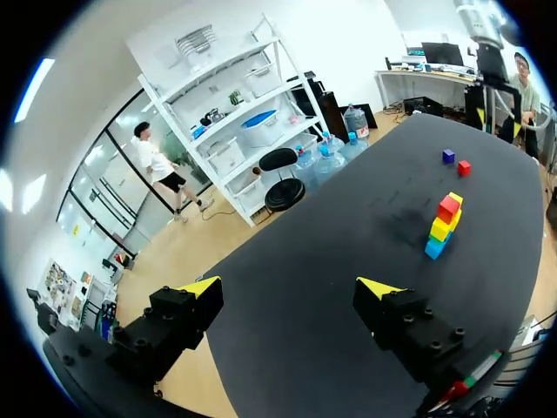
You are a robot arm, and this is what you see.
The point at <300, 256> appears at a camera distance of 0.4 m.
The point at <214, 258> has a depth from the camera of 1.8 m.
The point at <237, 294> is at a depth of 0.4 m.
The estimated distance from the point at <237, 294> to the point at <214, 258> is 1.5 m.
The point at <355, 91> is at a depth of 2.0 m.
The range from the camera to the point at <337, 364> is 0.2 m.
Of the point at <234, 156> and the point at <195, 219>, the one with the larger depth is the point at <195, 219>.
